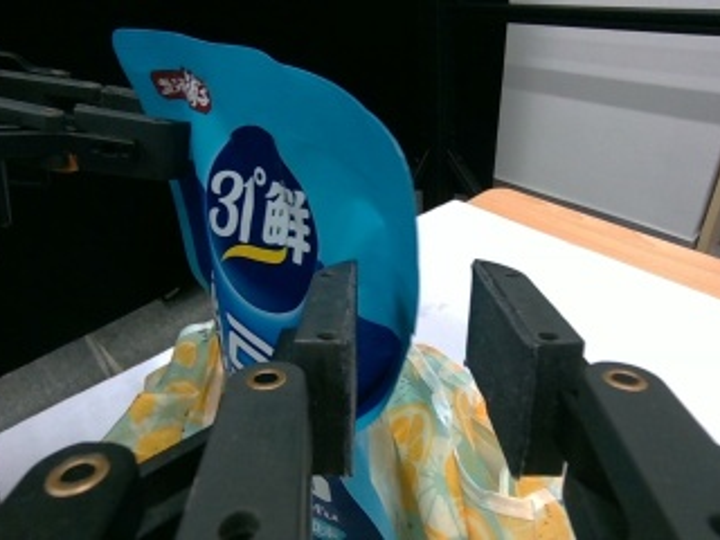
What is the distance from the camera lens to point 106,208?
118.6 centimetres

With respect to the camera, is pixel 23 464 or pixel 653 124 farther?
pixel 653 124

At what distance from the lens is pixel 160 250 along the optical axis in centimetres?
131.9

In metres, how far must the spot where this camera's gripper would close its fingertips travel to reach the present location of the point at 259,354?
0.091

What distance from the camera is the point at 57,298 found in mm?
1200

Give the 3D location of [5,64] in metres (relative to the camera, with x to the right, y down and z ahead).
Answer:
(-0.157, -0.091, 0.219)

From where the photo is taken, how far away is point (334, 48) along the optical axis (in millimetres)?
1298

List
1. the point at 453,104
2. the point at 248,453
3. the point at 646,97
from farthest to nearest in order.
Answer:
the point at 453,104, the point at 646,97, the point at 248,453

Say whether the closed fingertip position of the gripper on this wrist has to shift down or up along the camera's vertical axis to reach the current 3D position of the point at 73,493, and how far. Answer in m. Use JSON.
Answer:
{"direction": "down", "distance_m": 0.017}

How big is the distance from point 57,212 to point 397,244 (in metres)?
1.216

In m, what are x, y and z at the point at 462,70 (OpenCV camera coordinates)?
(0.302, -0.586, 1.427)

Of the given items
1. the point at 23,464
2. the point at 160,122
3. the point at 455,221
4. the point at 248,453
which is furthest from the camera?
the point at 455,221

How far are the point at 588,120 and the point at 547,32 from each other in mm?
283

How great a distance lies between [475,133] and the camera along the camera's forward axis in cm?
152.6

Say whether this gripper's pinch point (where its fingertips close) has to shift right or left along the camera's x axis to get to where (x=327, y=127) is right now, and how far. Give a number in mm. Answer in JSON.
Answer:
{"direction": "left", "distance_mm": 21}

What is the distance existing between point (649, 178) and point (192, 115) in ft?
4.960

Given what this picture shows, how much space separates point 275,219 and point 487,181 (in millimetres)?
1541

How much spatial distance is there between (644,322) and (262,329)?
0.334m

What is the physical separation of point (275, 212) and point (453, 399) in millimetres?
139

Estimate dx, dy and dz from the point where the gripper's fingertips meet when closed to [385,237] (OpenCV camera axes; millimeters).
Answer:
(-4, -16, 25)

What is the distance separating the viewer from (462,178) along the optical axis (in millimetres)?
1484

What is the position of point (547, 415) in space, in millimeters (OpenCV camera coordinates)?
(29, 23, 75)

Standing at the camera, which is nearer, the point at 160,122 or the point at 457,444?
the point at 160,122

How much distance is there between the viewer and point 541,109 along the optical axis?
1530mm

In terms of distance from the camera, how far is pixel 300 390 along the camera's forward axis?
67 mm

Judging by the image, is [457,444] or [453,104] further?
[453,104]

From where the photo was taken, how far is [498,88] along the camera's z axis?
1395mm
